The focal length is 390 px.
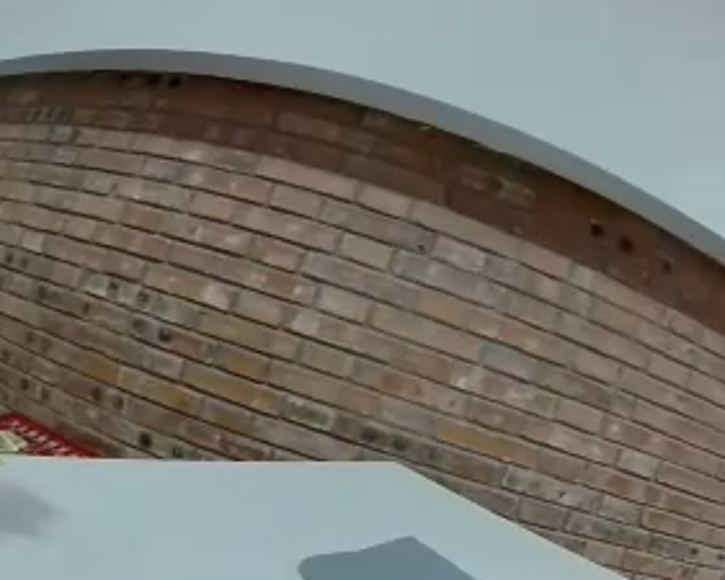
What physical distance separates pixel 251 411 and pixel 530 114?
804 mm

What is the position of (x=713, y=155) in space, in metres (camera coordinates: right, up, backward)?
(0.701, 0.349, -0.638)

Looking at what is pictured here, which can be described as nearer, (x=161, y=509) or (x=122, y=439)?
(x=161, y=509)

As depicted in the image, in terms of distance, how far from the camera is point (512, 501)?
684 millimetres

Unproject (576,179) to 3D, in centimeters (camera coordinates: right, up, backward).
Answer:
(41.6, 25.0, -73.8)

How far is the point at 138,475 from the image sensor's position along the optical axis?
1.323 feet

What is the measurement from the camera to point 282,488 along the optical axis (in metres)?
0.479

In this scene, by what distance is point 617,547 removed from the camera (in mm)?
613

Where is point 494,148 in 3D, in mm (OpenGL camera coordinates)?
(254, 305, -796)

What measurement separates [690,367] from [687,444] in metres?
0.189

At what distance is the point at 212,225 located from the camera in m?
0.909

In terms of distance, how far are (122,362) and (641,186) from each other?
115.8 centimetres

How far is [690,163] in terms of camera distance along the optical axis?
2.108 feet

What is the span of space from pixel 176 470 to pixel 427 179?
2.309 ft

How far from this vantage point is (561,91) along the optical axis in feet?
2.324

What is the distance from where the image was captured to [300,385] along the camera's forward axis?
80.6 centimetres

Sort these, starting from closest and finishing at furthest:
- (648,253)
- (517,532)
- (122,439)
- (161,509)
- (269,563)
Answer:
1. (269,563)
2. (161,509)
3. (517,532)
4. (648,253)
5. (122,439)

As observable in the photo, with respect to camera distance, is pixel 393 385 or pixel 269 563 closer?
pixel 269 563

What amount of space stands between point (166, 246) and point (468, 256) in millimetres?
666

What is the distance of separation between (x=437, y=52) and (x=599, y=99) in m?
0.329

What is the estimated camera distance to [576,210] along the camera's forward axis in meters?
0.790

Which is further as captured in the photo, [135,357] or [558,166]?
[135,357]

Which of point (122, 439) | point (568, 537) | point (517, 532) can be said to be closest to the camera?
point (517, 532)
